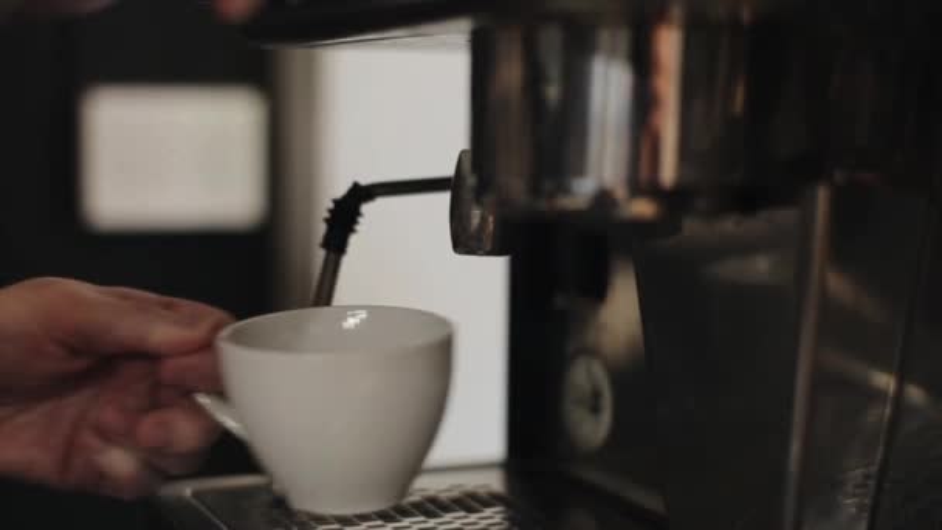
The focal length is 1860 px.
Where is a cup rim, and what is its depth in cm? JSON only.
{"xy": [372, 351], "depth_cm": 66.4}
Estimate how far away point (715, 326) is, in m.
0.71
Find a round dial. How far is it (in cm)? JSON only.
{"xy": [587, 403], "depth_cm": 92.0}
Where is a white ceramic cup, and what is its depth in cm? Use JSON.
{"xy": [336, 402], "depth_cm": 66.4}
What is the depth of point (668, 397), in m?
0.73
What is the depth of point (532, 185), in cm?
63.9
